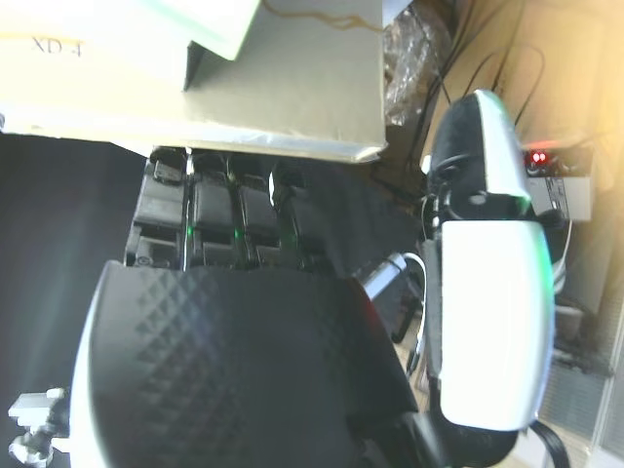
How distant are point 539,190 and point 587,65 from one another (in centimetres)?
20.1

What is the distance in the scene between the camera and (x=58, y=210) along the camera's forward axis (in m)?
0.53

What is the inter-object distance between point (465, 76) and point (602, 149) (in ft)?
1.01

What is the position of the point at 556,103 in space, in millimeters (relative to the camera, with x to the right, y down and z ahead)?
(378, -248, 511)

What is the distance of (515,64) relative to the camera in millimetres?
575

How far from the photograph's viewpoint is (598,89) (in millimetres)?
481

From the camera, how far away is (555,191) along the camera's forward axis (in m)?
0.56

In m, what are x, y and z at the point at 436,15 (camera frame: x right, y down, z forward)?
(0.261, -0.555, 0.728)

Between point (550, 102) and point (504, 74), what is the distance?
118mm

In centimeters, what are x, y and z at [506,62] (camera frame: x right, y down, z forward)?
(34.3, -36.2, 59.1)

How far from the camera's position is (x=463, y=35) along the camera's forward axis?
28.03 inches

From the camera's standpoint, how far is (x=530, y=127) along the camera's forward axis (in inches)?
20.95

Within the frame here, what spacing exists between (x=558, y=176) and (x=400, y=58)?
475 mm

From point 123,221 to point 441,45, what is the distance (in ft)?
2.56

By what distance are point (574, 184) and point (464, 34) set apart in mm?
435

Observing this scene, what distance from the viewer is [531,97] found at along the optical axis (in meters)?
0.54

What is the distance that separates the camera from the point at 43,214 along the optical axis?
51.5 cm

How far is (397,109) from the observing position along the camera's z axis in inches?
34.26
